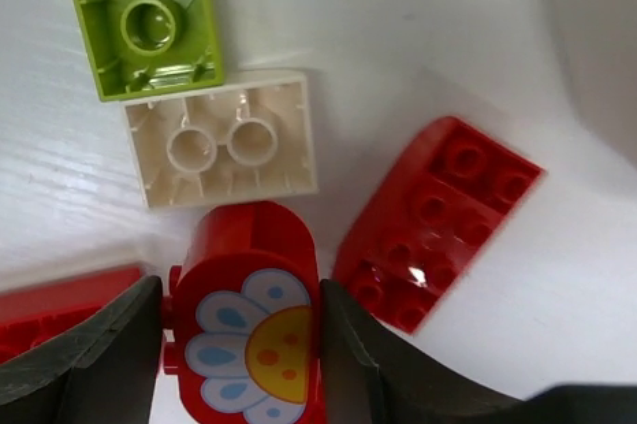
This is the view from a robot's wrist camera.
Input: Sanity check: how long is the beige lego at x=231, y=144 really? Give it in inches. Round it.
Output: 2in
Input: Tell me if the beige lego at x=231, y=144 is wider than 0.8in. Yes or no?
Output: Yes
